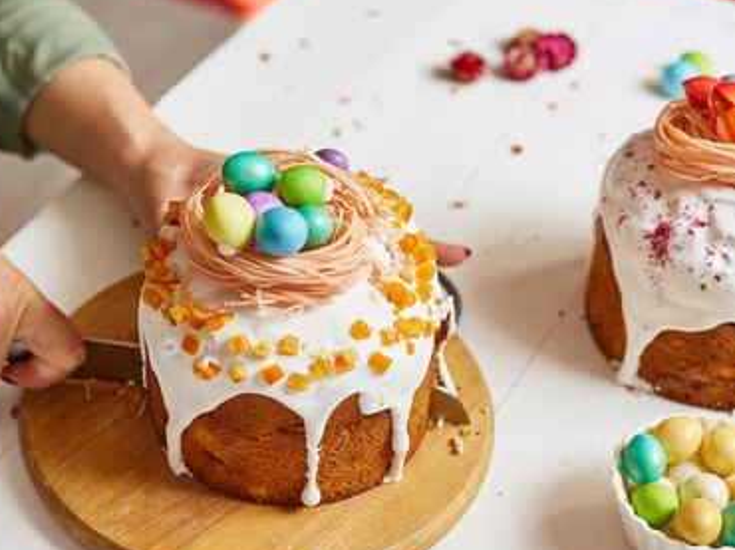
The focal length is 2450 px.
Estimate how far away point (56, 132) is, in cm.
144.5
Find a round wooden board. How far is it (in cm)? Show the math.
Pixel: (215, 527)
Edges: (24, 455), (453, 523)
Span in the image = √((453 − 24)² + (523 − 455)²) = 434 px
True span ≈ 21.4 cm
Distance = focal length × true span ÷ span in the image = 2450 × 21.4 ÷ 434 = 120.8 cm
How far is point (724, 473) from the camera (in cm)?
118.8
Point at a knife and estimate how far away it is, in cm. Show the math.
Pixel: (132, 372)
Edges: (88, 356), (465, 412)
Span in the image = √((465 − 88)² + (412 − 356)²) = 381 px
True span ≈ 19.7 cm
Distance = focal length × true span ÷ span in the image = 2450 × 19.7 ÷ 381 = 126.7 cm
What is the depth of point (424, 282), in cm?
120.0
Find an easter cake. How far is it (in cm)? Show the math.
Pixel: (291, 328)
Edges: (291, 153), (291, 503)
Span in the image = 503 − 153 = 350 px
True span ≈ 16.8 cm
Distance = focal length × true span ÷ span in the image = 2450 × 16.8 ÷ 350 = 117.6 cm
